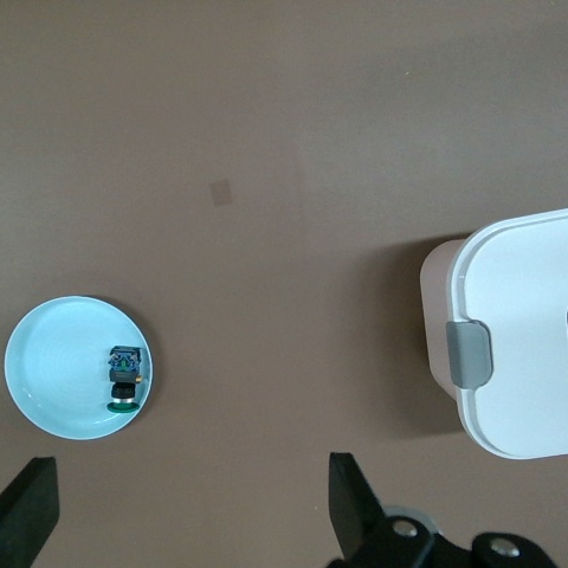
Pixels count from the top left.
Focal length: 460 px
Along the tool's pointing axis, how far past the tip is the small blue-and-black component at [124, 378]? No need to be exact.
39 cm
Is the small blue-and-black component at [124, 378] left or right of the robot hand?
Left
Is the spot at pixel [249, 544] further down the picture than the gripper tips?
Yes
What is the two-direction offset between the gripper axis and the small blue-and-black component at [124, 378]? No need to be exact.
Left 11 cm; down 8 cm
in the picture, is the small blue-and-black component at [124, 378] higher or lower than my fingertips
Higher
